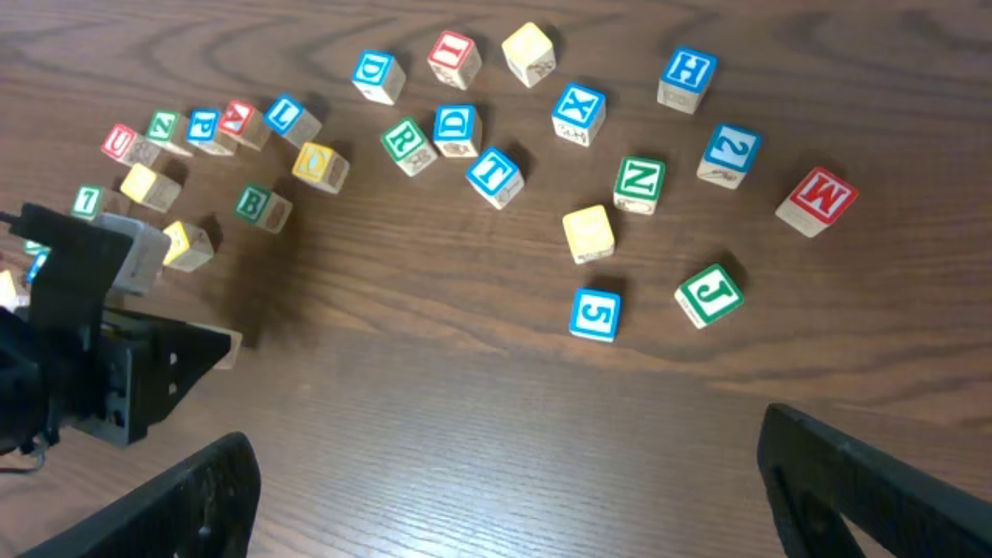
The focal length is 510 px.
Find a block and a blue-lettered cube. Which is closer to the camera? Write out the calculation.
Block: at (822, 199), depth: about 32.2 cm
Blue-lettered cube: at (580, 109), depth: about 37.0 cm
Comparison: 32.2 < 37.0
Closer: block
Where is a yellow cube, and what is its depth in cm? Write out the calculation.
Position in the image: (586, 223)
Endpoints: (582, 209), (596, 258)
Span in pixels = sqrt((596 - 582)^2 + (258 - 209)^2) = 51 px
Real span: about 3.6 cm
Depth = focal length * real span / span in pixels = 510 * 3.6 / 51 = 36.0 cm
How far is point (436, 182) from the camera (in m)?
0.419
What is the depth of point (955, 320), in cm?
31.8
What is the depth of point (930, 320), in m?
0.321
